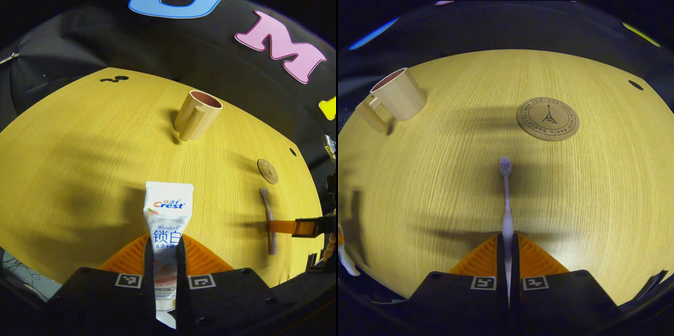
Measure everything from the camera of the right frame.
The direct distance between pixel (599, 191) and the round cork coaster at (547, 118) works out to 131 millimeters.
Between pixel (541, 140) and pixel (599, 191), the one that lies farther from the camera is pixel (541, 140).
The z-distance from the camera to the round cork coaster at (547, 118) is 199 millimeters.
